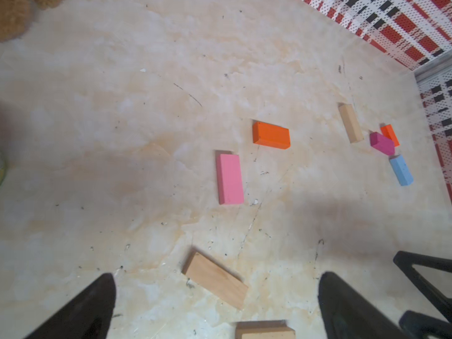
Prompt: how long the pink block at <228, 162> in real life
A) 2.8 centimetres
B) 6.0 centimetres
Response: B

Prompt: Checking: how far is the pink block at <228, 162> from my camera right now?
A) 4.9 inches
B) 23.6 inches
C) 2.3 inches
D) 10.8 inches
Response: D

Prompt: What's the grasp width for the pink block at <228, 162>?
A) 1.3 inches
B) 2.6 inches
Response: A

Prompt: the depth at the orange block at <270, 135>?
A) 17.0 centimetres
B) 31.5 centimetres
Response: B

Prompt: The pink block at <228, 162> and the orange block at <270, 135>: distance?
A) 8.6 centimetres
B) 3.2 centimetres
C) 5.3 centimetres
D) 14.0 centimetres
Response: A

